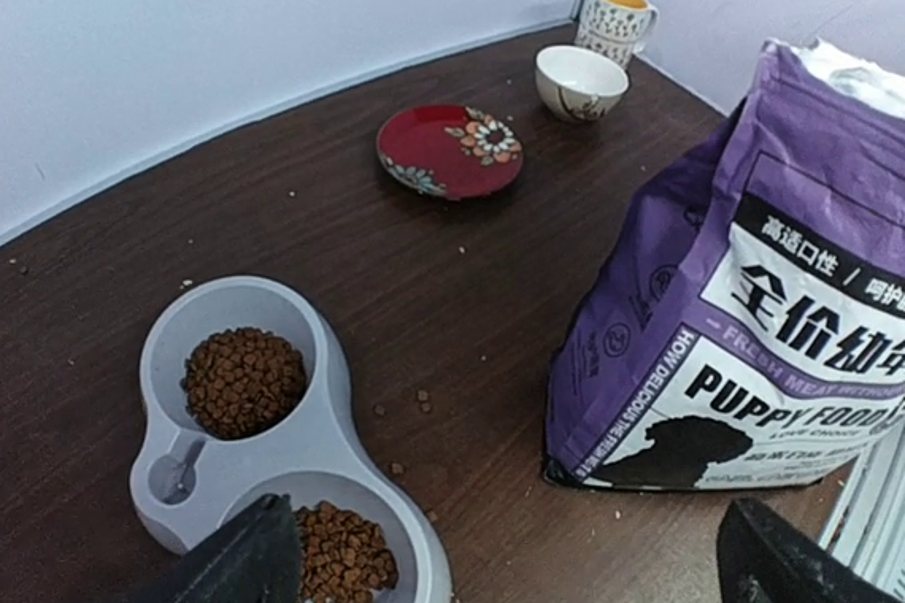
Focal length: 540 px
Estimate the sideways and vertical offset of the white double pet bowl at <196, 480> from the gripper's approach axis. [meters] 0.192 left, 0.149 down
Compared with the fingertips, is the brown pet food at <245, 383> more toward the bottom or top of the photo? Top
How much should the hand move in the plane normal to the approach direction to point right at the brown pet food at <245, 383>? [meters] 0.186 left, 0.134 down
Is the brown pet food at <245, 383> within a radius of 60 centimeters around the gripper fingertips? Yes
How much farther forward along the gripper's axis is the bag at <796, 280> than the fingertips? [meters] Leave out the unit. 0.133
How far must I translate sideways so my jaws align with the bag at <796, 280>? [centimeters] 12.9 right
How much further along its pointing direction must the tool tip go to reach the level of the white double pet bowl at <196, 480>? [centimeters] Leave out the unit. 12.6
